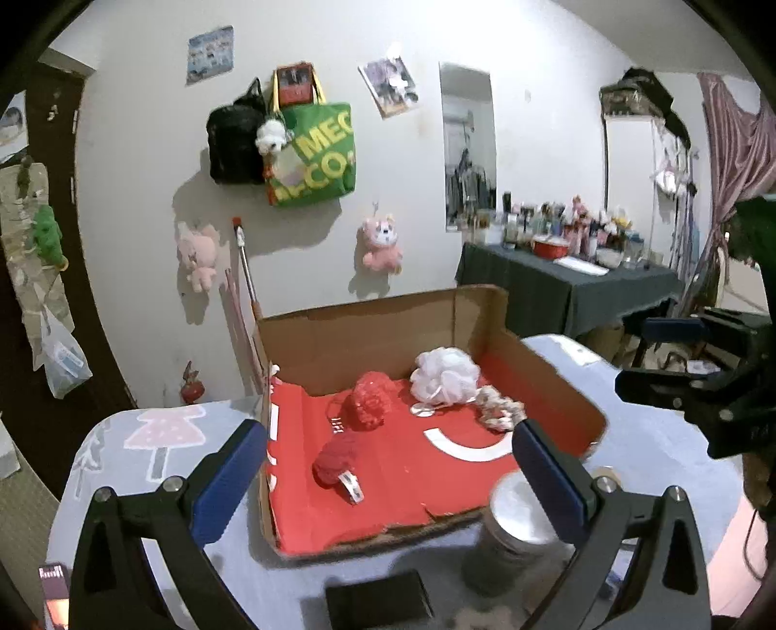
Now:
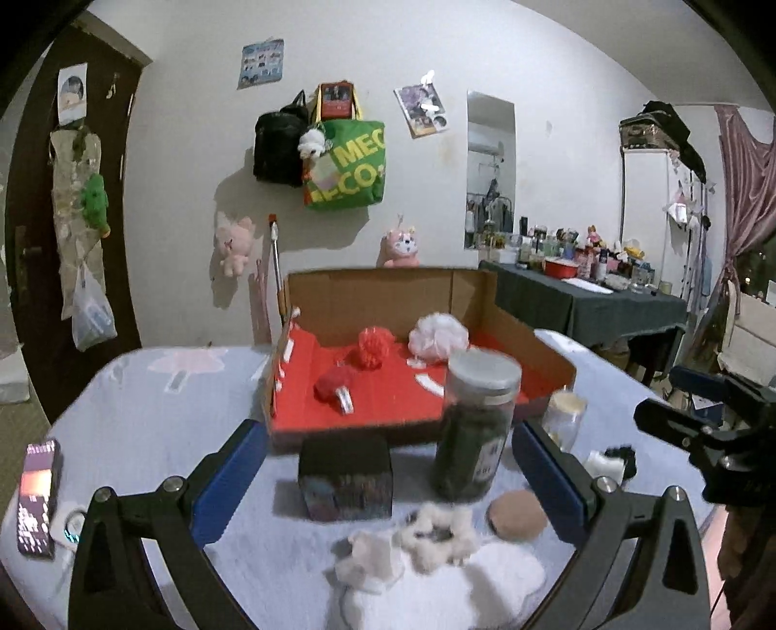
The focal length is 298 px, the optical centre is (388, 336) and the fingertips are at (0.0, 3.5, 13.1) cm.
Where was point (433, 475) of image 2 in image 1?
[465, 571]
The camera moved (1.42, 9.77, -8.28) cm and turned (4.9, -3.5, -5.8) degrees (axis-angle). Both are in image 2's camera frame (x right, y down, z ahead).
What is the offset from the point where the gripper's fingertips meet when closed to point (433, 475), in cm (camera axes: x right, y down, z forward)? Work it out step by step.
Same point in image 1: (465, 571)
Lens distortion: too large to triangulate
Depth by eye ≈ 25.0 cm
Right of the camera ≈ 4.1 cm
Down from the camera ≈ 12.8 cm
From the fingertips = (right, down, depth) - fingertips = (4.1, 12.8, 25.0) - (0.0, 3.5, 13.1) = (4.1, 9.3, 11.9) cm
Between the fingers? no
